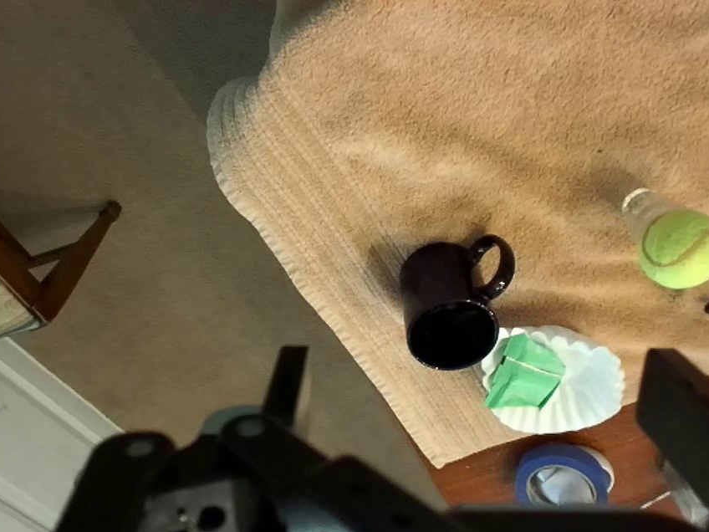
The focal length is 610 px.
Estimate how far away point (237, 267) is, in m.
1.581
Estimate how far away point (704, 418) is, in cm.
12.9
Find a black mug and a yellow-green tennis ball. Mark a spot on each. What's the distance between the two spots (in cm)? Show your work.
Black mug: at (450, 320), depth ≈ 58.1 cm
Yellow-green tennis ball: at (684, 248), depth ≈ 47.9 cm
Gap in the image plane ≈ 17.7 cm
Depth gap = 58.1 - 47.9 = 10.2 cm
Distance = sqrt(gap in the image plane^2 + depth gap^2) = sqrt(17.7^2 + 10.2^2) = 20.4 cm
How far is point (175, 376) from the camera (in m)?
1.821
